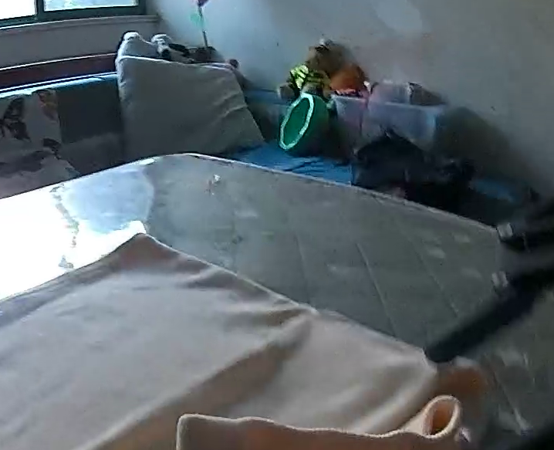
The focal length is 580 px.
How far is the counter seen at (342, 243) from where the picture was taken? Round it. 50 cm
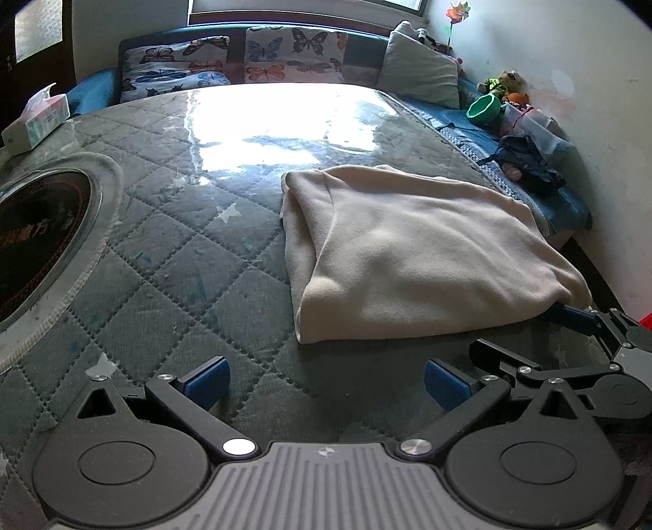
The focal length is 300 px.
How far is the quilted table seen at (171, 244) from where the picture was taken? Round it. 20 cm
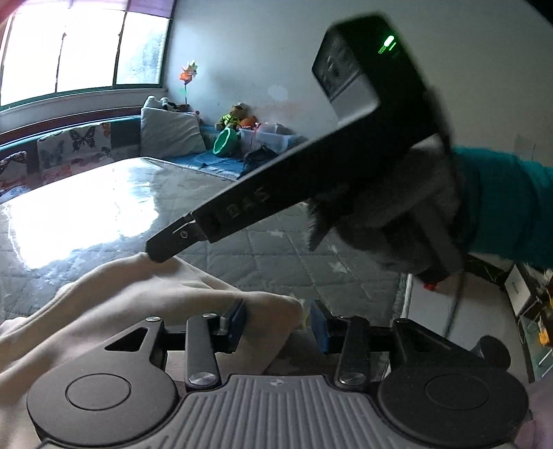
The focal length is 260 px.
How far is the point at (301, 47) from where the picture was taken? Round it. 159 cm
